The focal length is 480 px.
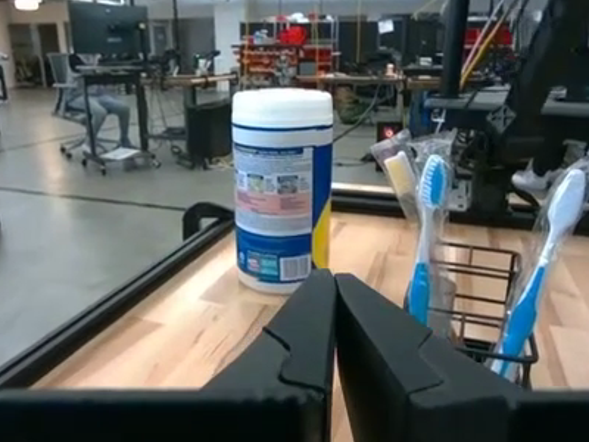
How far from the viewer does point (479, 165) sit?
69.6 cm

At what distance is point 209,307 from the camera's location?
0.493 m

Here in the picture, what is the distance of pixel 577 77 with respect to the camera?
3.569 ft

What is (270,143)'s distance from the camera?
46.3cm

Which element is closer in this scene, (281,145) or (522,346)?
(522,346)

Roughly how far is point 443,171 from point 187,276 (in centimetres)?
36.7

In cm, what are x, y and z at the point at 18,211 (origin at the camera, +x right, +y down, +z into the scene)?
(-170.0, -5.9, 289.8)

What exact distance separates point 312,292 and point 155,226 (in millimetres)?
2712

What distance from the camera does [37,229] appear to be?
8.687 feet

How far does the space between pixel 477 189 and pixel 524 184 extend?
2.97 inches

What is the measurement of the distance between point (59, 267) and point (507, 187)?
2.094 metres

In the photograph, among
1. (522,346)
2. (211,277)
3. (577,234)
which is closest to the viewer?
(522,346)

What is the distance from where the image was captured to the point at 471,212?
71.7 cm

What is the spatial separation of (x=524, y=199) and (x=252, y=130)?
0.499 meters

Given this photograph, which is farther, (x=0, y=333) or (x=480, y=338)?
(x=0, y=333)

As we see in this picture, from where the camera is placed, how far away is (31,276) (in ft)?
6.999

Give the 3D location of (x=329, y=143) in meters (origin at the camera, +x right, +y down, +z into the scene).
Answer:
(0.035, -0.079, 0.486)

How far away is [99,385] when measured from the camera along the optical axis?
381 millimetres

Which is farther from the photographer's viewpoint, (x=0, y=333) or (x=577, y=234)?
(x=0, y=333)

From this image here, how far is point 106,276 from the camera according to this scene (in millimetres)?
2129

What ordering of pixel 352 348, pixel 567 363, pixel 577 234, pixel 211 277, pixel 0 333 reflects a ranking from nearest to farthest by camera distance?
pixel 352 348 < pixel 567 363 < pixel 211 277 < pixel 577 234 < pixel 0 333

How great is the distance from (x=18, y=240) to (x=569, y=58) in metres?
2.650

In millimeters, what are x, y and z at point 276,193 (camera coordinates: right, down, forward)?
(-19, -27, 478)
